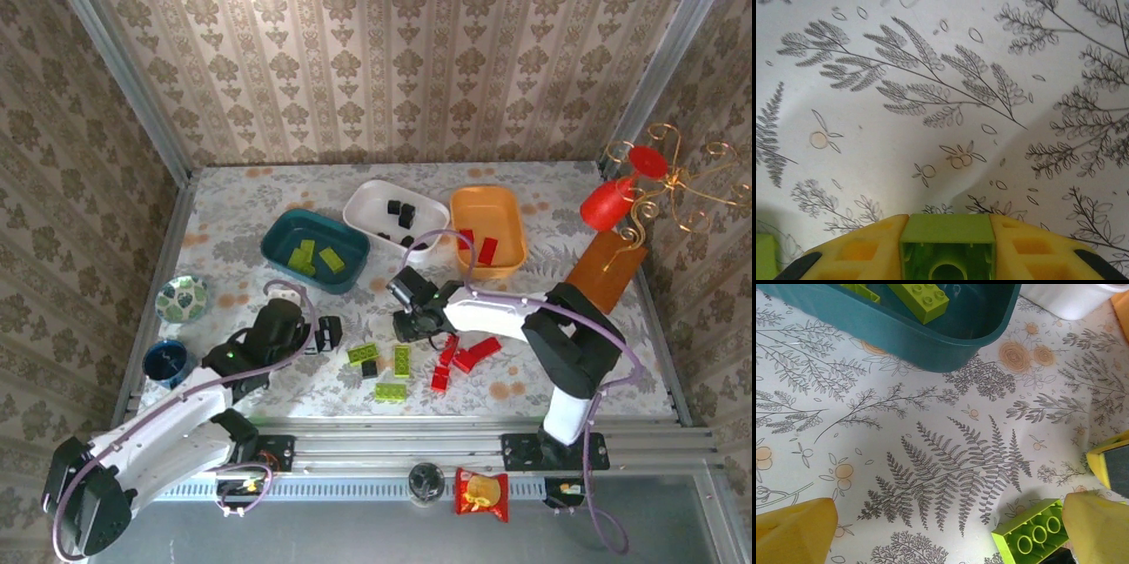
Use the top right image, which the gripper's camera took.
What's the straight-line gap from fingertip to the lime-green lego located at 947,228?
13 mm

